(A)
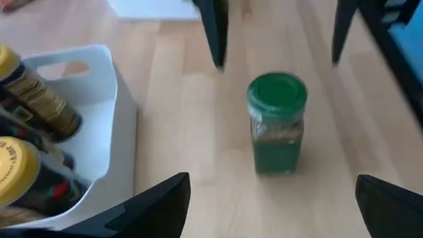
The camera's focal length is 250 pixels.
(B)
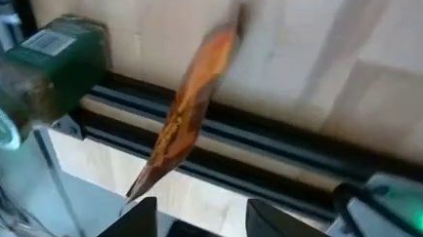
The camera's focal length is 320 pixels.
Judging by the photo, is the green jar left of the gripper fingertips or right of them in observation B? Left.
